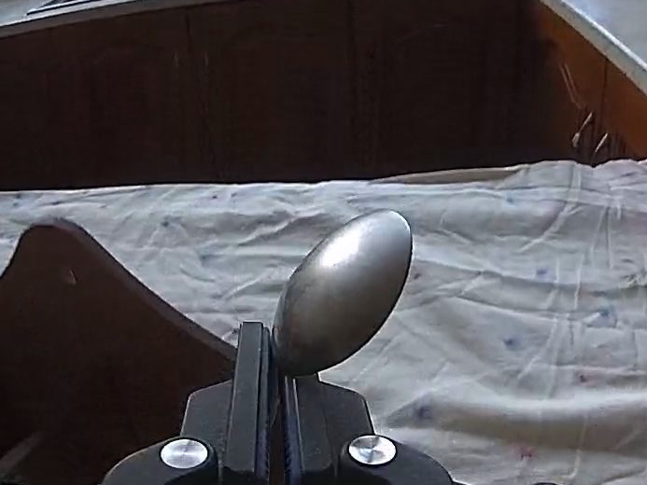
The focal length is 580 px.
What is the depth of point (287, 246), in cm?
39.9
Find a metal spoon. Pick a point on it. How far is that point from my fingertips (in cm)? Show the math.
Where the fingertips would meet: pixel (269, 348), depth ≈ 12.9 cm
Metal spoon: pixel (344, 289), depth ≈ 10.4 cm
Forward = object depth - fingertip depth = 10.4 - 12.9 = -2.5 cm
Right of the fingertips ≈ 1.4 cm
Down from the fingertips ≈ -1.8 cm
Distance = √(forward² + right² + down²) = √((-2.5)² + 1.4² + (-1.8)²) = 3.4 cm
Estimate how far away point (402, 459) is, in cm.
7.7
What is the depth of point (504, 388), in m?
0.266
